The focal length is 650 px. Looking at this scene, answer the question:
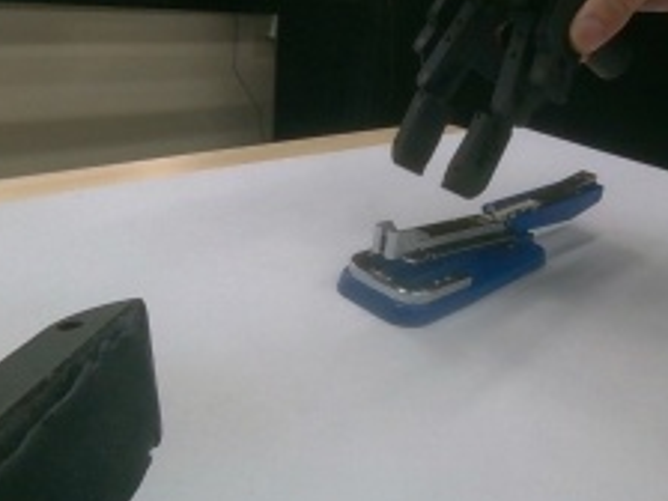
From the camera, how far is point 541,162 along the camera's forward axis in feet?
1.995

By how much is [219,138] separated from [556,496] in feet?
5.823

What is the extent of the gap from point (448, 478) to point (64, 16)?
1573mm

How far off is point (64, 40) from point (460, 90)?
1.437m

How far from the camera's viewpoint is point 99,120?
65.45 inches

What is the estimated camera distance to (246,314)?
0.311 m

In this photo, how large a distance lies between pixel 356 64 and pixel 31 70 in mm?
731

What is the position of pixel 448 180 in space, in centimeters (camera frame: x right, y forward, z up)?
(5.9, 32.7, 3.5)

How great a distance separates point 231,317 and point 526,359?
139mm

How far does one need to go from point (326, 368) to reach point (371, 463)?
5.9cm

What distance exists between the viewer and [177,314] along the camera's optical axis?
1.001ft

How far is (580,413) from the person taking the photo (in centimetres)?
25.9

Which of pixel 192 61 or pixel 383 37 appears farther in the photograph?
pixel 192 61

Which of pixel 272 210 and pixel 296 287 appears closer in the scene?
pixel 296 287

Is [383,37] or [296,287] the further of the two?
[383,37]

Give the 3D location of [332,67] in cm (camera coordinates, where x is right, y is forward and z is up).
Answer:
(0.1, 166.0, 46.0)

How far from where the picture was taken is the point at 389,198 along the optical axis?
47.1 centimetres

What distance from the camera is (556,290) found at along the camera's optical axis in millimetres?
360

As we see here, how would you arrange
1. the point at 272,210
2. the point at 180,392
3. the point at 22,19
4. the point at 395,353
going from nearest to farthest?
the point at 180,392
the point at 395,353
the point at 272,210
the point at 22,19

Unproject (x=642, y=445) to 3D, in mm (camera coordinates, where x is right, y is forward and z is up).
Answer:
(123, 243, -78)

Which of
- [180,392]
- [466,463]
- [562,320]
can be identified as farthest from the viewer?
[562,320]

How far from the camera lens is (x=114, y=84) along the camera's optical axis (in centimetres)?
165.1

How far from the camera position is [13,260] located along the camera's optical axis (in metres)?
0.336
